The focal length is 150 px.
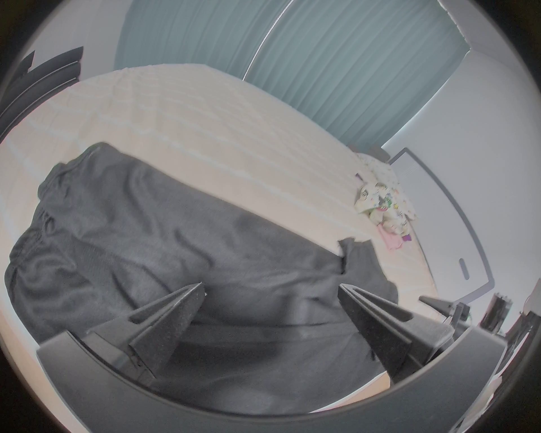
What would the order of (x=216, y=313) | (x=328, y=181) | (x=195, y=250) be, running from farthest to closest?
(x=328, y=181), (x=195, y=250), (x=216, y=313)

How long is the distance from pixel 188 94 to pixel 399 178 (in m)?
1.70

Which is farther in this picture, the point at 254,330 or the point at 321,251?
the point at 321,251

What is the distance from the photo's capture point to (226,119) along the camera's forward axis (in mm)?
304

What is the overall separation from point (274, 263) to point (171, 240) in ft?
0.34

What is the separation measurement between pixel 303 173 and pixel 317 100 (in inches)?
53.93

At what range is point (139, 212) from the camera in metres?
0.11

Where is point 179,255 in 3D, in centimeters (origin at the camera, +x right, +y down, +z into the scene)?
(-7.8, 3.4, 11.1)

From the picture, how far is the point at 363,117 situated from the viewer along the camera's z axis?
1223mm

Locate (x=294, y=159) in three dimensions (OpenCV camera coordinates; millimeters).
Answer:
(65, -148, 361)

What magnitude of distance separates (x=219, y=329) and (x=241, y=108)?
522 mm

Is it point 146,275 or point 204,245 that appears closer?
point 146,275

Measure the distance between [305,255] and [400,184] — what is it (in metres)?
1.51

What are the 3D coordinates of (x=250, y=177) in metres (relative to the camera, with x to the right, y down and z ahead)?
(-0.031, -0.062, 0.228)

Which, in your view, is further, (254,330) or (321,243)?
(321,243)

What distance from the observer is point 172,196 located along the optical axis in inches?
5.42

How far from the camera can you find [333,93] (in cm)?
107.7

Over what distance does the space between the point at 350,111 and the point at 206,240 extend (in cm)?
178.6

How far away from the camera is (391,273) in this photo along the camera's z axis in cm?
32.9

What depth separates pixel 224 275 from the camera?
121mm

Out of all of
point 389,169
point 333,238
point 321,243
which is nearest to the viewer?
point 321,243

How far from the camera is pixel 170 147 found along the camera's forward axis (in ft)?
0.58

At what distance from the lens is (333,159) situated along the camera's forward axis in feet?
1.95
